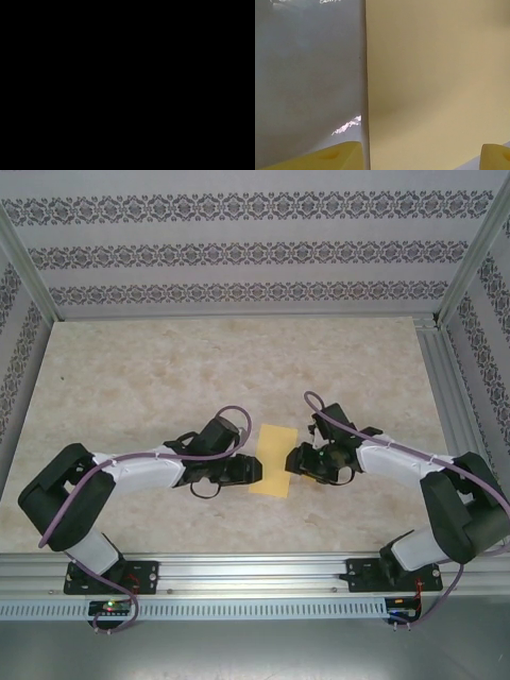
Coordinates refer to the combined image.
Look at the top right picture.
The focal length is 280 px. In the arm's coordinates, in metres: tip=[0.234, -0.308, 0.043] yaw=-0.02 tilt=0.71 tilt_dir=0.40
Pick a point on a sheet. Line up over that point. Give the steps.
Sheet: at (442, 25)
Going straight down, the gripper lands at: (380, 126)
Offset right in the image ≈ 0.032 m
Offset up in the image ≈ 0.042 m
Image right, in the arm's axes = (cos(yaw), sin(yaw)) = (cos(-0.02), sin(-0.02)) = (1.000, -0.020)
Image up, in the arm's axes = (-sin(yaw), cos(yaw)) = (0.020, 1.000)
Move = offset right × image right + offset up × image up = 0.032 × (1.000, -0.020) + 0.042 × (0.020, 1.000) = (0.033, 0.041) m
Goal = tip + move = (0.234, -0.308) + (0.033, 0.041) = (0.267, -0.267) m
Distance to move = √(0.033² + 0.041²) = 0.053 m
Lined up to begin with (within 0.02 m)? 0.053 ≥ 0.02, so no
